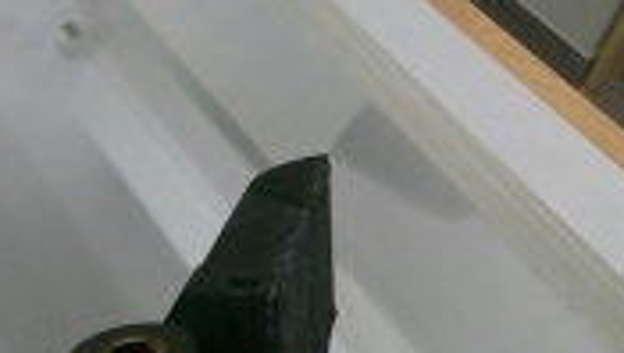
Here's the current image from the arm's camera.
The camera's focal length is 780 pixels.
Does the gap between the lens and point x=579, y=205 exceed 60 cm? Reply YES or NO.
NO
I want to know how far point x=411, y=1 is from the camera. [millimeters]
505 mm
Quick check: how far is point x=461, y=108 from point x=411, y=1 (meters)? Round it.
0.10 m
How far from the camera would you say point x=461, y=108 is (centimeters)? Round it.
44 cm
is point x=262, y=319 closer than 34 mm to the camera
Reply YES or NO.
NO
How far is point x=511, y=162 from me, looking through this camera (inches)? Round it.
16 in
